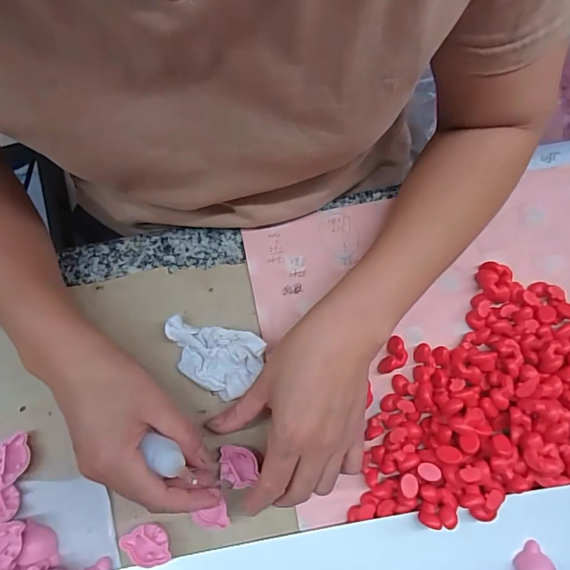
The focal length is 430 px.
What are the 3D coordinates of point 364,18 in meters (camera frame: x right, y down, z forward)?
(0.039, -0.132, 0.221)

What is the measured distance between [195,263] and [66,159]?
5.03 inches

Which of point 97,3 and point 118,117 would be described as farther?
point 118,117

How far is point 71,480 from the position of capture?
1.069 feet

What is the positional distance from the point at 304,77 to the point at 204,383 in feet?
0.741

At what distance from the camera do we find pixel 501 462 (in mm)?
305

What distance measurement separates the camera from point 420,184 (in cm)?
32.0

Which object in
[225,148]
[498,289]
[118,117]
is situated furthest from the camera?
[498,289]

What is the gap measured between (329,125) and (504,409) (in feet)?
0.801

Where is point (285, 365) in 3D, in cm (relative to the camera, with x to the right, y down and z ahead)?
(0.0, 5.4, 28.5)

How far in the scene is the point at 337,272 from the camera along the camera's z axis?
370mm

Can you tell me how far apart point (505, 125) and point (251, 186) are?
0.181 metres

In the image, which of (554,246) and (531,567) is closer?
(531,567)

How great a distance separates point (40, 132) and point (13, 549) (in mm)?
285

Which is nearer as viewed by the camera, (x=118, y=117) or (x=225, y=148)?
(x=118, y=117)

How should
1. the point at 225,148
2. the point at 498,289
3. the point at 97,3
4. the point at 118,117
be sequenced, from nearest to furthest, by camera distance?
1. the point at 97,3
2. the point at 118,117
3. the point at 225,148
4. the point at 498,289

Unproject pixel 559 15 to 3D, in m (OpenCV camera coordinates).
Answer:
(0.152, -0.149, 0.250)

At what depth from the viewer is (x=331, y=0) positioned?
0.704 feet

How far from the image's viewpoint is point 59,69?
22.8cm

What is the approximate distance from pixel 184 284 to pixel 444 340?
222 millimetres

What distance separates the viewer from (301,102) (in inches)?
10.13

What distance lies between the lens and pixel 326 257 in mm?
372

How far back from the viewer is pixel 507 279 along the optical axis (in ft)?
1.178
